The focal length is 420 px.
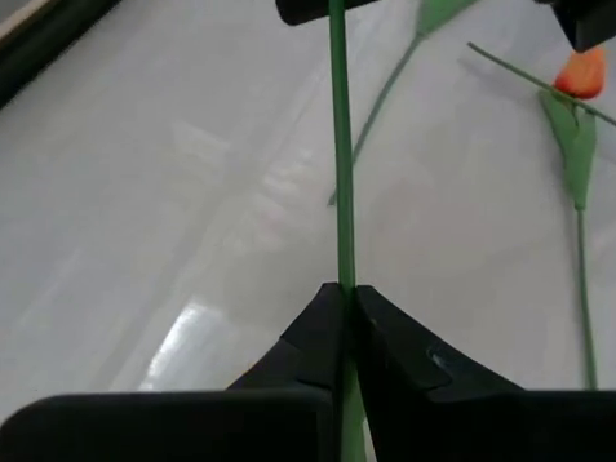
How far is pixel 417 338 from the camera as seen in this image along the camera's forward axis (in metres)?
0.075

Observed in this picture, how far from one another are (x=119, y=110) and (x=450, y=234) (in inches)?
9.52

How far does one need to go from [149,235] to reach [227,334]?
77 mm

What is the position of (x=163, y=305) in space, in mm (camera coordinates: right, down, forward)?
(-84, 43, 242)

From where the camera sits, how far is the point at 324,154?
0.298m

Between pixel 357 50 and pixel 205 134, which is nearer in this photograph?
pixel 205 134

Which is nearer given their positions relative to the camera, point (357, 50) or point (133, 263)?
point (133, 263)

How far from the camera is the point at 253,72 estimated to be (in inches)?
12.25

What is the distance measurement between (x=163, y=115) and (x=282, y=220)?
0.108m

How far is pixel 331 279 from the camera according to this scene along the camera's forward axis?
0.876ft

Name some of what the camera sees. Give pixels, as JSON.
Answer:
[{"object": "thin green stem", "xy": [340, 152]}]

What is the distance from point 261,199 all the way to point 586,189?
0.837ft

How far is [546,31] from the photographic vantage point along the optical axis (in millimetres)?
393

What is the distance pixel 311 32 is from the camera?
33.6 cm

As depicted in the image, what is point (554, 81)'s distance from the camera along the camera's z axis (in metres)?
0.355

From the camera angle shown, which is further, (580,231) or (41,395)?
(580,231)

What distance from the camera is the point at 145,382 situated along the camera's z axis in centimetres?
22.5

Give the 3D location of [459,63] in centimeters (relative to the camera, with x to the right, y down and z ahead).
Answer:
(12.9, -14.3, 35.6)
